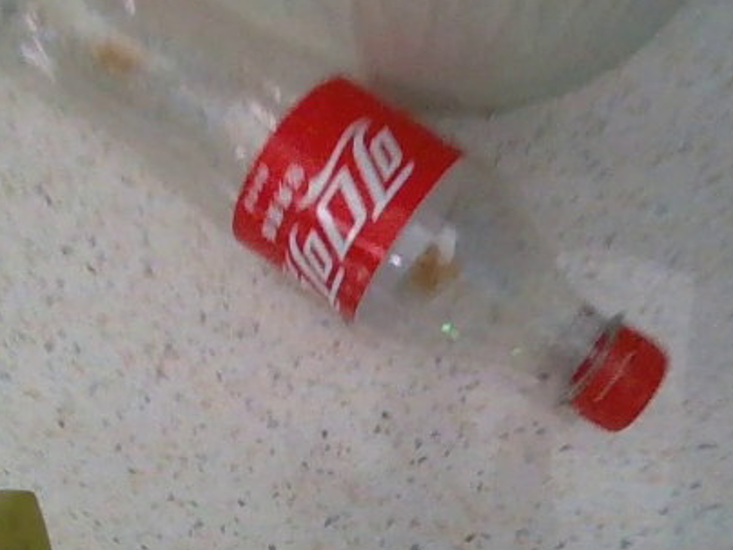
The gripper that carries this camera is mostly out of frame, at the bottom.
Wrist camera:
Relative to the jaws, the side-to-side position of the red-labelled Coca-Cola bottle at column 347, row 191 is 12 mm to the left.
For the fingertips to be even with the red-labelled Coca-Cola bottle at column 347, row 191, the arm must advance 111 mm.
